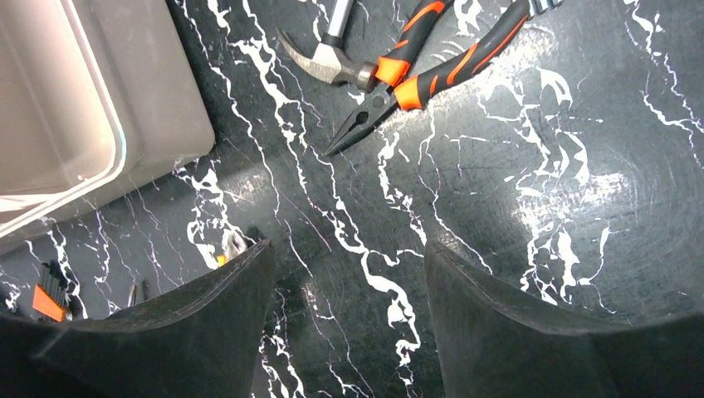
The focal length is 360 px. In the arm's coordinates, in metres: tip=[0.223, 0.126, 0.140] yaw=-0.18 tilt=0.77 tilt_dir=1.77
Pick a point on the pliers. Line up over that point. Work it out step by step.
Pliers: pixel (399, 93)
Spot straight below the gripper: (405, 201)
Offset right in the image ≈ -0.002 m
Offset up in the image ≈ 0.077 m
Image right, in the arm's axes = (cos(yaw), sin(yaw)) = (cos(-0.18), sin(-0.18)) = (0.984, -0.179)
Image up, in the arm's axes = (-sin(yaw), cos(yaw)) = (0.179, 0.984)
Move = offset right * image right + offset up * image up = -0.002 * (0.984, -0.179) + 0.077 * (0.179, 0.984) = (0.012, 0.076) m
Goal = tip + move = (0.223, 0.126) + (0.012, 0.076) = (0.235, 0.202) m
Length of the move = sqrt(0.012^2 + 0.076^2) = 0.077 m
Lined up to begin with (within 0.02 m)? 0.077 >= 0.02, so no
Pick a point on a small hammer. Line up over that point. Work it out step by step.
Small hammer: pixel (329, 66)
Spot straight below the gripper: (405, 201)
Offset right in the image ≈ -0.052 m
Offset up in the image ≈ 0.096 m
Image right, in the arm's axes = (cos(yaw), sin(yaw)) = (cos(-0.18), sin(-0.18)) = (0.984, -0.179)
Image up, in the arm's axes = (-sin(yaw), cos(yaw)) = (0.179, 0.984)
Move = offset right * image right + offset up * image up = -0.052 * (0.984, -0.179) + 0.096 * (0.179, 0.984) = (-0.034, 0.104) m
Goal = tip + move = (0.223, 0.126) + (-0.034, 0.104) = (0.189, 0.230) m
Length of the move = sqrt((-0.034)^2 + 0.104^2) = 0.109 m
Lined up to begin with (within 0.02 m)? 0.109 >= 0.02, so no
